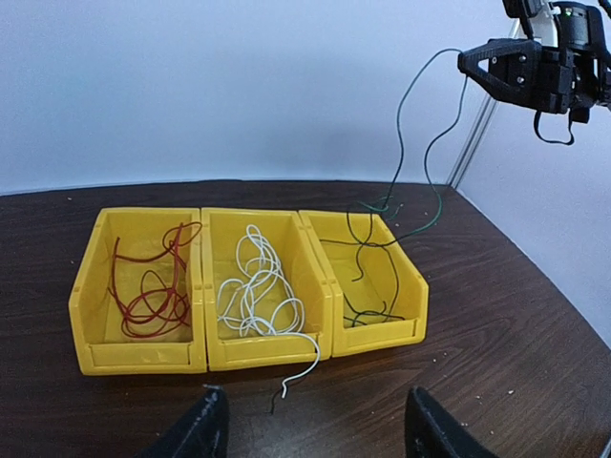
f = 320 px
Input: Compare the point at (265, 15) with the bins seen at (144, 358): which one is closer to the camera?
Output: The bins seen at (144, 358)
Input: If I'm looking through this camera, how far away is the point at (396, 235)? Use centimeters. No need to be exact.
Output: 57 centimeters
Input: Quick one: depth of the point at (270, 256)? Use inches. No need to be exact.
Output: 16 inches
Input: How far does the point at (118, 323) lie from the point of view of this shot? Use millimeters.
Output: 293 millimeters
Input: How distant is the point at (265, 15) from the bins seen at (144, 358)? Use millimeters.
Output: 514 millimeters
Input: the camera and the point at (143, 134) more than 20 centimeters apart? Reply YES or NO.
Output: YES
